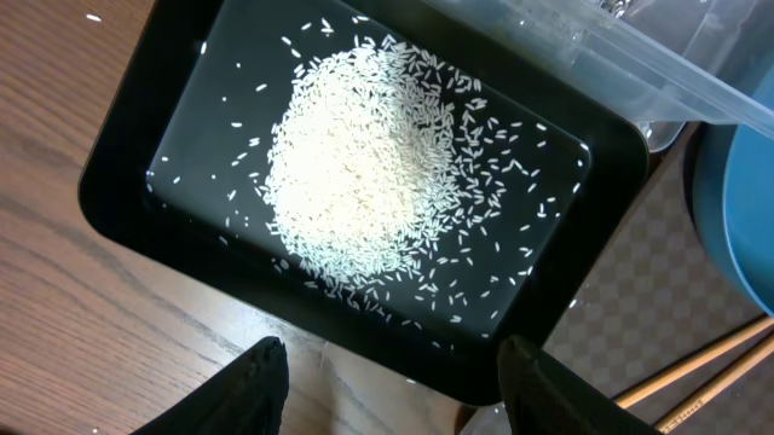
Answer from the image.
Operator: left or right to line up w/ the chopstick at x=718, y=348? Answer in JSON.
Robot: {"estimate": "right"}
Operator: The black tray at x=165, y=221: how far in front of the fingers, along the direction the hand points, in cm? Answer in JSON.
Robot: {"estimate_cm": 15.0}
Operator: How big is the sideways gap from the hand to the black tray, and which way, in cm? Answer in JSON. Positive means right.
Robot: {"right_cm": -14.2}
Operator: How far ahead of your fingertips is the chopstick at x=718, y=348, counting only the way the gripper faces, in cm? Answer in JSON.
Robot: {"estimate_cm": 14.1}
